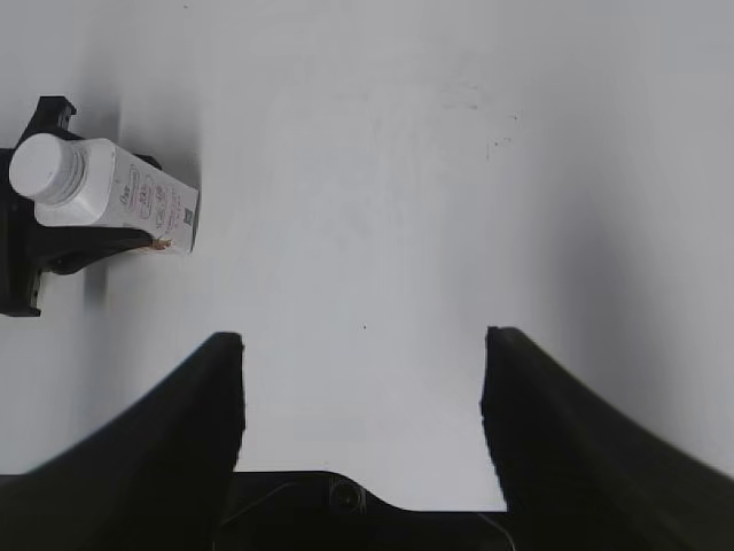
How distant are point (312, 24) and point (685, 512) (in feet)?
1.51

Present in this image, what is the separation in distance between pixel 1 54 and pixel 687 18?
23.39 inches

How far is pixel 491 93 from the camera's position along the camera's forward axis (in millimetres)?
406

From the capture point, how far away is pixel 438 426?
365 millimetres

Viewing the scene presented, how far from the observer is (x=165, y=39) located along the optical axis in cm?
49.6

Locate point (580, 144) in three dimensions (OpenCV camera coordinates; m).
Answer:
(0.142, -0.074, 0.380)

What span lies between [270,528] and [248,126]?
0.30m

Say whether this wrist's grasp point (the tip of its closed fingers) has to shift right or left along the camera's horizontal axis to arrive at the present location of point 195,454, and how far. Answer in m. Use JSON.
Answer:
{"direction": "left", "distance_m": 0.027}

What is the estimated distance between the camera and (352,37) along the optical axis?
446 millimetres

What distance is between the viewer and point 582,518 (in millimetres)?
73

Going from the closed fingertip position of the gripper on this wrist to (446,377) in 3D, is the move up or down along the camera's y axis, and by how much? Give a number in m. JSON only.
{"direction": "down", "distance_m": 0.055}

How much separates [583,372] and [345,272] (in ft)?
0.56

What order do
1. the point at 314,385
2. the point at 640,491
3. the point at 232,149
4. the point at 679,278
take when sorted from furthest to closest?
the point at 232,149 → the point at 314,385 → the point at 679,278 → the point at 640,491

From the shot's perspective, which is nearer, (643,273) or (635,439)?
(635,439)

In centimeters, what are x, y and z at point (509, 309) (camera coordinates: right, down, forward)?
(9.2, 3.6, 36.8)

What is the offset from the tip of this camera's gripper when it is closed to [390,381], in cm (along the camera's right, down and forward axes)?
(1.5, 6.0, 25.8)

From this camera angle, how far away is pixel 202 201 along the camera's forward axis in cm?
45.0

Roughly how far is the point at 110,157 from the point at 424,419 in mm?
261

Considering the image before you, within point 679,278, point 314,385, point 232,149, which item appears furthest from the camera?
point 232,149

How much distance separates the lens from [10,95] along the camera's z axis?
0.53 meters

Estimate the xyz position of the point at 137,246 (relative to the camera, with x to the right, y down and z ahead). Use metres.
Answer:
(-0.162, -0.006, 0.394)

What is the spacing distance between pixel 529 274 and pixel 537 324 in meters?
0.03

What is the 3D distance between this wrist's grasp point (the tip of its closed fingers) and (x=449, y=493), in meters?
0.27

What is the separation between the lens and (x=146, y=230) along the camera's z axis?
0.39 m

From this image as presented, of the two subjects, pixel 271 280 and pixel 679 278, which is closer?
pixel 679 278

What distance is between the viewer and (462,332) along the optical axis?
1.223 ft

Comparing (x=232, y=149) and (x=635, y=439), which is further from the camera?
(x=232, y=149)
